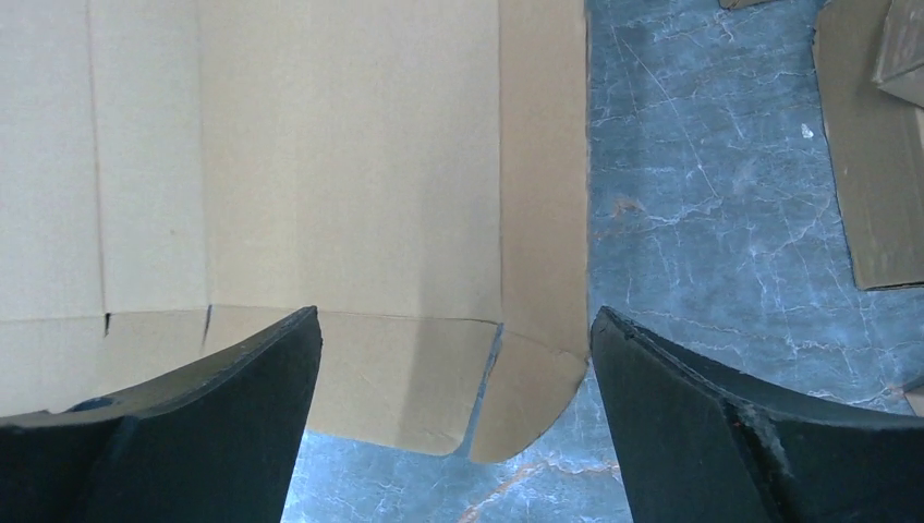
<question>Suppose someone pokes the box at pixel (x=899, y=62) so it slides left in the picture; does it go toward the centre or away from the centre of the frame?</question>
<answer>toward the centre</answer>
<question>The box at pixel (x=899, y=62) would vanish from the frame earliest under a pan in which direction, left or right?</question>
<answer>left</answer>
<question>Pulling the cardboard at pixel (x=277, y=157) toward the side edge of the photo it's closest to: left or right?</question>
<answer>left</answer>
<question>Suppose a robot drags the cardboard at pixel (x=277, y=157) a little to the left. Relative to the image, is that toward the centre or away from the centre?</question>
<answer>away from the centre</answer>
